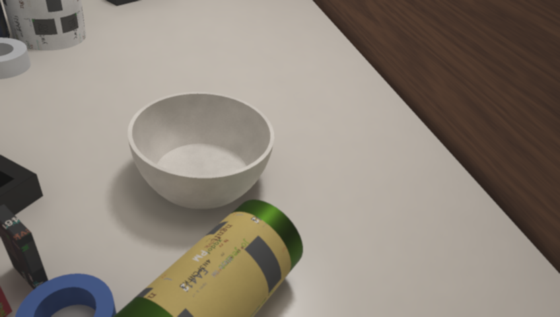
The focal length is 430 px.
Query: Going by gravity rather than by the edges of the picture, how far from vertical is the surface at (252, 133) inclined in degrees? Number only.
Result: 16
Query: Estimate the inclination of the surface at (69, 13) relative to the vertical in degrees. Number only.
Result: 1
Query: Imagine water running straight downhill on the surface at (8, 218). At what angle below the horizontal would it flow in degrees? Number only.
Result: 0
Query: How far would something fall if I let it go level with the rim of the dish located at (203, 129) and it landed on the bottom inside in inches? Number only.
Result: 2
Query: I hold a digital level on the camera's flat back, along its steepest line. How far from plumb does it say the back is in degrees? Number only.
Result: 39
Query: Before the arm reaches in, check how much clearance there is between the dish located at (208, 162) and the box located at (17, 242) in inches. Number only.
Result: 3
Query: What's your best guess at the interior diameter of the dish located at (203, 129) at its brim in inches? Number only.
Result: 4
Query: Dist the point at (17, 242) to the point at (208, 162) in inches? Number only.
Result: 7
